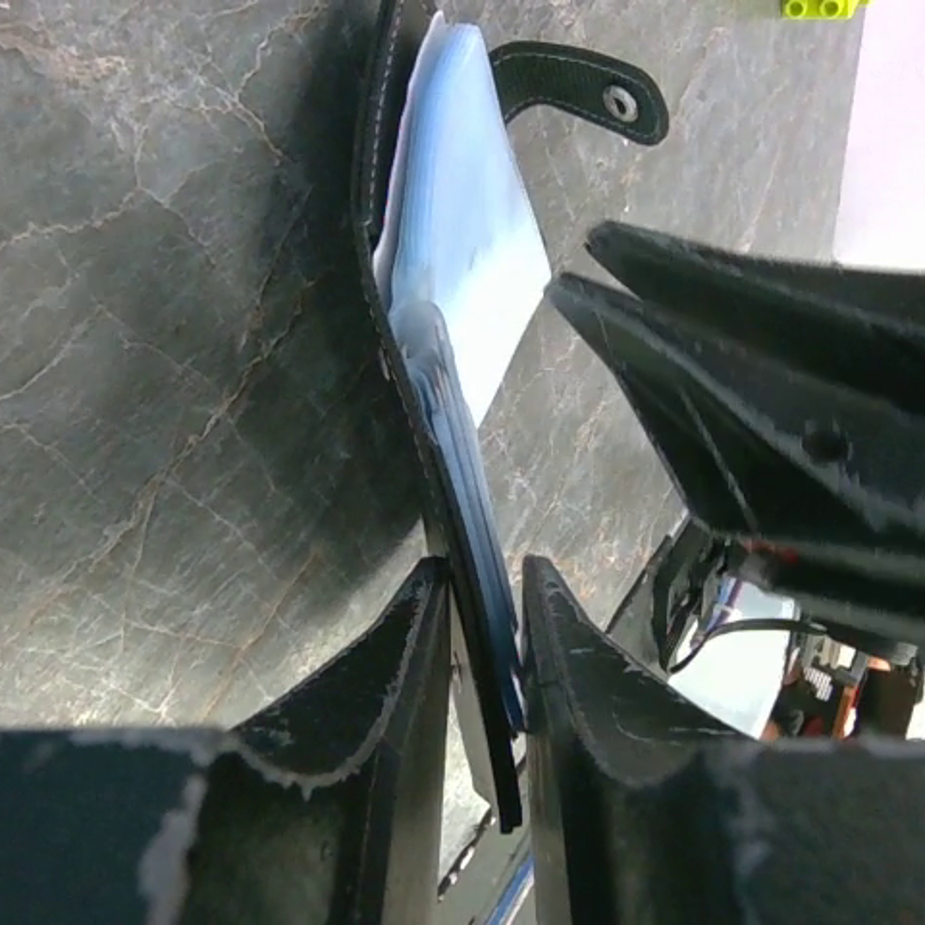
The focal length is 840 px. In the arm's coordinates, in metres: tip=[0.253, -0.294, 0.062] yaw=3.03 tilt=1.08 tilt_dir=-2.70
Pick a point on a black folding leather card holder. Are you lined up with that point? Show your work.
Black folding leather card holder: pixel (563, 78)
Spot straight below the gripper: (266, 500)
Error right in the picture: about 0.081 m
Error up in the picture: about 0.083 m
Picture right, in the arm's axes = (cos(yaw), sin(yaw)) = (cos(3.03), sin(3.03)) = (-0.994, 0.111)
Picture up, in the arm's axes = (-sin(yaw), cos(yaw)) = (-0.111, -0.994)
Move = error right * picture right + error up * picture up = 0.081 * (-0.994, 0.111) + 0.083 * (-0.111, -0.994) = (-0.090, -0.074) m
New position = tip + move = (0.253, -0.294) + (-0.090, -0.074) = (0.163, -0.368) m
Length of the move = sqrt((-0.090)^2 + (-0.074)^2) = 0.117 m
Lined up (within 0.02 m)? 0.117 >= 0.02, so no
